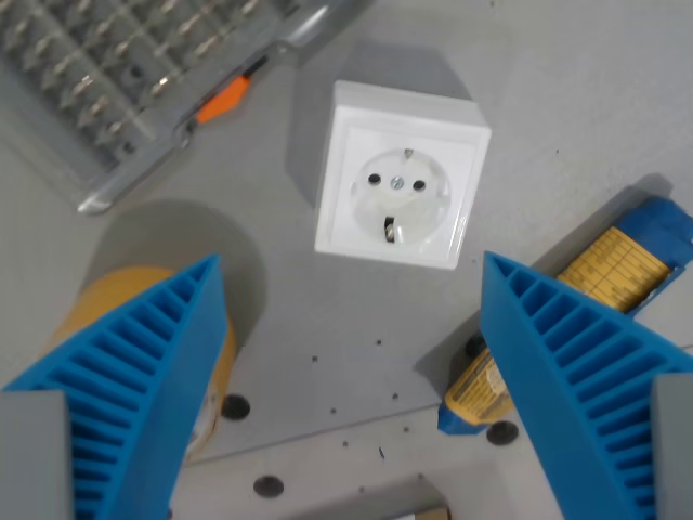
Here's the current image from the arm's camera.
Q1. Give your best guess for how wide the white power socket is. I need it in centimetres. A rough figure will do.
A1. 6 centimetres

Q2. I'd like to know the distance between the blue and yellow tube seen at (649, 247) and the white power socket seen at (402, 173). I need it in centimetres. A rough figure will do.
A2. 12 centimetres

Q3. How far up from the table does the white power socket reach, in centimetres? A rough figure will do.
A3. 5 centimetres

